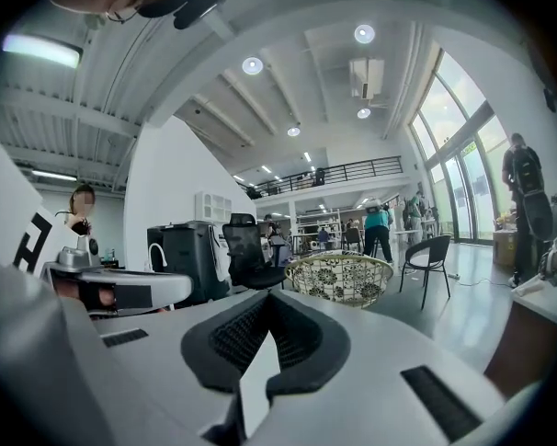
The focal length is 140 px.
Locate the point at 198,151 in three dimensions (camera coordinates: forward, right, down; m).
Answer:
(2.886, -1.961, -1.772)

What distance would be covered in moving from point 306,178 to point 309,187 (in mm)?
458

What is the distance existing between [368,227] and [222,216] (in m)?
3.283

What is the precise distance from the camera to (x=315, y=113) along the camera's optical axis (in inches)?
175.89

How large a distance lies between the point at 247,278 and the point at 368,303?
1.017 meters

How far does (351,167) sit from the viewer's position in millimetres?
5178

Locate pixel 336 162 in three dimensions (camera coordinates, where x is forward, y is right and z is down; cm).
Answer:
(532.2, 244.5, -251.7)

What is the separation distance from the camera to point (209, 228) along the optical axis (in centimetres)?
160.0

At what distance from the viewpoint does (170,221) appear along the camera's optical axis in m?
2.086

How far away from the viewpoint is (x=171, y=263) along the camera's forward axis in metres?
1.289

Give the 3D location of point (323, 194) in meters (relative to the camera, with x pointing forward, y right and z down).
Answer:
(5.556, 1.880, -1.172)

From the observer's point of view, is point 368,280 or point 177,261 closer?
point 368,280

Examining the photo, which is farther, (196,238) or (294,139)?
(294,139)

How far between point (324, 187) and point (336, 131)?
241.2 centimetres

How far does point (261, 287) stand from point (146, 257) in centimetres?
133.0

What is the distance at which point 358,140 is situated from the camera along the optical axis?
15.772 feet

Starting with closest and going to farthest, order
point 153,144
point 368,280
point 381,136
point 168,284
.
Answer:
point 168,284 → point 368,280 → point 153,144 → point 381,136

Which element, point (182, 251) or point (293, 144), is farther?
point (293, 144)

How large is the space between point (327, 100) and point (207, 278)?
19.599ft

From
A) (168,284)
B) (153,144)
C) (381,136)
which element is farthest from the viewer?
(381,136)

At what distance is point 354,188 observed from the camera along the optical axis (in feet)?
16.828

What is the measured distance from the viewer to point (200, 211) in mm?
2691

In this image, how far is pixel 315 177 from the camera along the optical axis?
584.5cm
